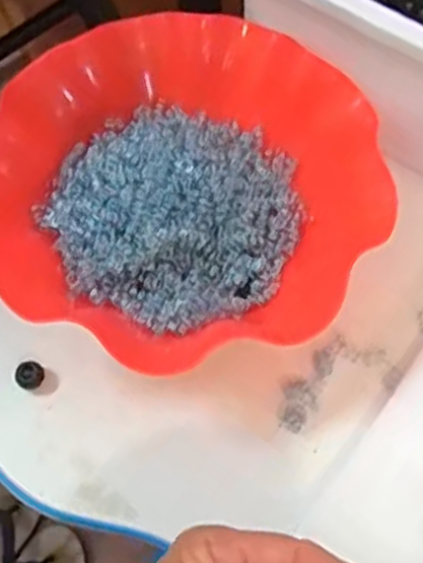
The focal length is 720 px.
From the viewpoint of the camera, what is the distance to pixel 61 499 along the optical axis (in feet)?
1.245

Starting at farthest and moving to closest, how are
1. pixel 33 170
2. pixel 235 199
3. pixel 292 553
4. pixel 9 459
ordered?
pixel 33 170 → pixel 235 199 → pixel 9 459 → pixel 292 553

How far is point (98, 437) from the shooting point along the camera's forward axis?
1.295 feet

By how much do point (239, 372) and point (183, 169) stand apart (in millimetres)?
123

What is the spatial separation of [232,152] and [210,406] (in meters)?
0.157

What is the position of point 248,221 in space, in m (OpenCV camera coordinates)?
(0.022, -0.036, 0.430)

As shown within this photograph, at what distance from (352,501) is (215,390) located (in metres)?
0.092

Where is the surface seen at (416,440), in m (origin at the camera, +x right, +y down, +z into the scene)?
(0.109, 0.084, 0.389)

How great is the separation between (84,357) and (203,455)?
8.8 centimetres

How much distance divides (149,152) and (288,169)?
0.090 meters

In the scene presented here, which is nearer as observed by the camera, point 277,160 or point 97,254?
point 97,254

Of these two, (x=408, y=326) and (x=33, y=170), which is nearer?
(x=408, y=326)

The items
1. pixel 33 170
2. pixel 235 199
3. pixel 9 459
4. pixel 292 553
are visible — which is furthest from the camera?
pixel 33 170

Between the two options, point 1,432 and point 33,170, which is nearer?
point 1,432

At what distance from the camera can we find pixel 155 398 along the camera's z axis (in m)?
0.403

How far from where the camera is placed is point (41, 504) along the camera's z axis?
1.248 ft

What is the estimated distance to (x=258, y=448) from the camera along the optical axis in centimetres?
39.4

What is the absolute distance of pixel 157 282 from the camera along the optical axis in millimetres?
415

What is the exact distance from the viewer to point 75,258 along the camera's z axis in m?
0.408

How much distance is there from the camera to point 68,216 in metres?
0.415

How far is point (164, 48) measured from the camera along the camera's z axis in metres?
0.461

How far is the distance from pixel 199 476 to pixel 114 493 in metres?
0.045

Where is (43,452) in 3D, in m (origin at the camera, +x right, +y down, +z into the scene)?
(-0.090, 0.091, 0.391)
